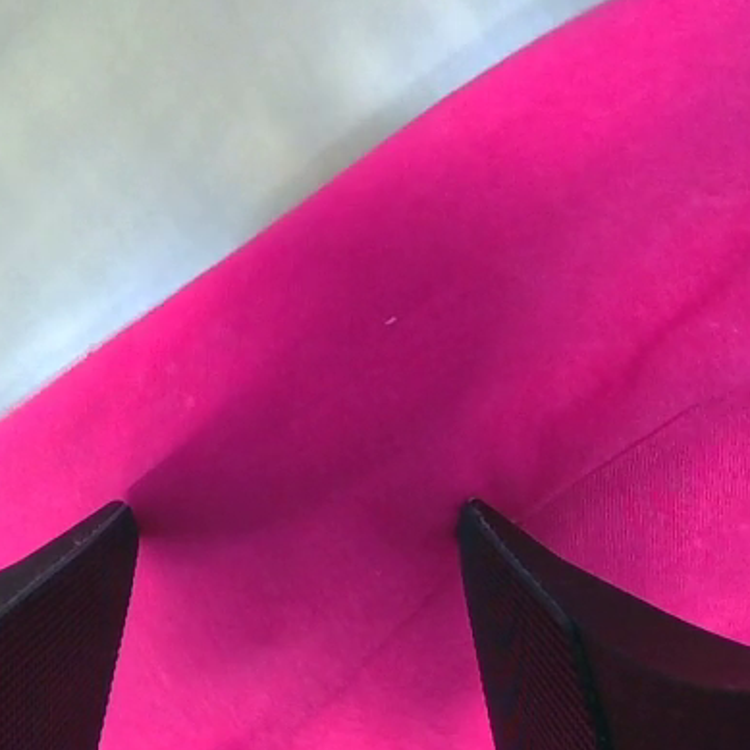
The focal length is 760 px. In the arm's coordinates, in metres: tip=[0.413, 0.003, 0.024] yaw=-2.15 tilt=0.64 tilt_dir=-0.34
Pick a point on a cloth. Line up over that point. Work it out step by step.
Cloth: at (616, 303)
Where the gripper would land: (295, 514)
Gap right in the picture: about 0.059 m
Gap up in the picture: about 0.042 m
Picture right, in the arm's axes = (cos(yaw), sin(yaw)) = (cos(-2.15), sin(-2.15)) = (-0.547, -0.837)
Picture up, in the arm's axes = (-sin(yaw), cos(yaw)) = (0.837, -0.547)
Move = gap right * picture right + gap up * picture up = 0.059 * (-0.547, -0.837) + 0.042 * (0.837, -0.547) = (0.003, -0.072) m
Goal = tip + move = (0.413, 0.003) + (0.003, -0.072) = (0.416, -0.069) m
Distance to move = sqrt(0.003^2 + (-0.072)^2) = 0.072 m
Already lined up (within 0.02 m)? 0.072 >= 0.02, so no
